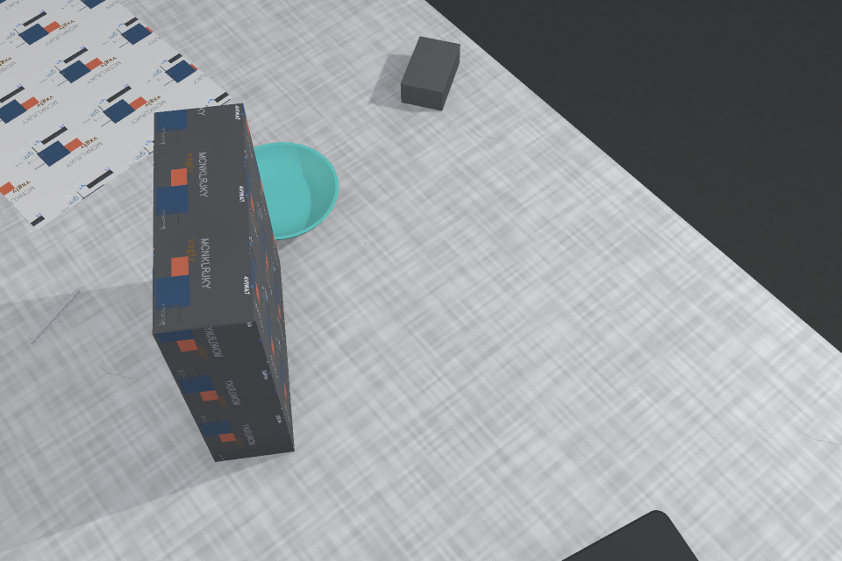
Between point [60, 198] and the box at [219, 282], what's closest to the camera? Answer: the box at [219, 282]
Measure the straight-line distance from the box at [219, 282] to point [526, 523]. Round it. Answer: 28 cm
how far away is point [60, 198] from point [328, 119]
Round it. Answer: 24 cm
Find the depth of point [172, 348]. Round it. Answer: 56 cm
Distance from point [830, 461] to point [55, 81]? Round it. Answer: 74 cm
